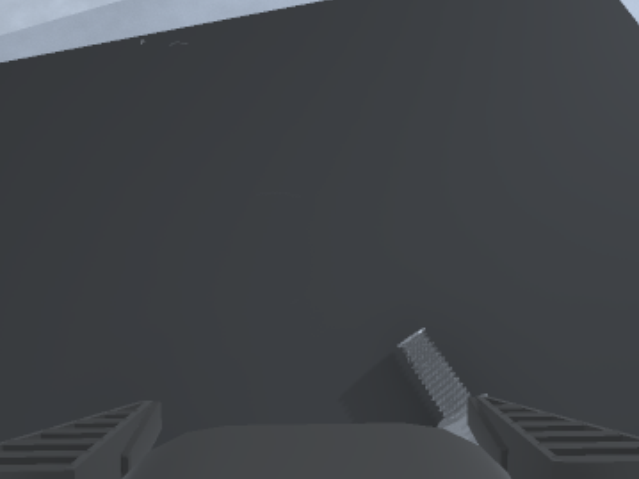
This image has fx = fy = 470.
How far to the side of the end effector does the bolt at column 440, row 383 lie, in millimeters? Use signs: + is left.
-41
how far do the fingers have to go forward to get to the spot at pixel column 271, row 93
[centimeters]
8.6
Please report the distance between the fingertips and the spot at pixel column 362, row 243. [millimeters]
67
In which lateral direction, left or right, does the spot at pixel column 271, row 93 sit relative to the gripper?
left
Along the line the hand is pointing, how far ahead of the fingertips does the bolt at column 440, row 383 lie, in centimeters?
1.1
